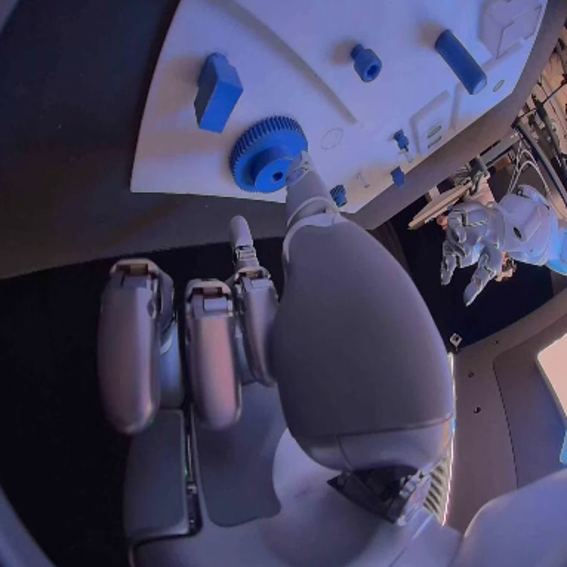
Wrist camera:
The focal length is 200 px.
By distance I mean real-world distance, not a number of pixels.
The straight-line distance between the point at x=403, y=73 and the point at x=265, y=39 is 10.7 centimeters.
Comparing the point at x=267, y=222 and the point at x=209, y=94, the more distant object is the point at x=267, y=222.
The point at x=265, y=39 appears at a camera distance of 6.4 centimeters.
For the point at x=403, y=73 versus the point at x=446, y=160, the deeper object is the point at x=446, y=160.
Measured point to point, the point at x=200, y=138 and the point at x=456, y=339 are 328.2 centimeters apart.
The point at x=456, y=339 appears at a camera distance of 213.4 centimeters.
